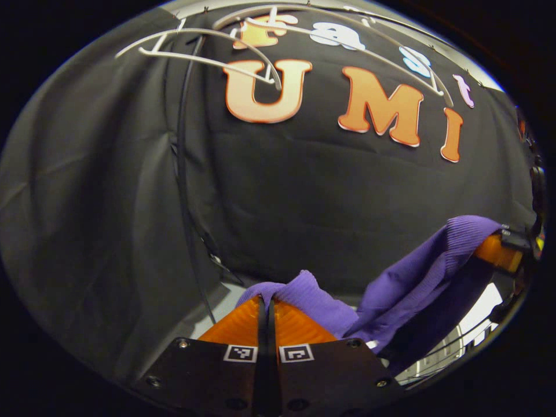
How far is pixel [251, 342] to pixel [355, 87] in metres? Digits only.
0.725
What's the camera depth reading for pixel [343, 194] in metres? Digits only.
0.648
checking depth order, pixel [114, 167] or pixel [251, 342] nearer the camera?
pixel [251, 342]
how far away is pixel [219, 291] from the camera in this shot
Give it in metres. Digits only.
0.853
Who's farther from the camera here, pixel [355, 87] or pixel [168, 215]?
pixel [168, 215]
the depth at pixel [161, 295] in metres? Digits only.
0.571
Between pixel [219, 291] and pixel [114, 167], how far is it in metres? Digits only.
0.818
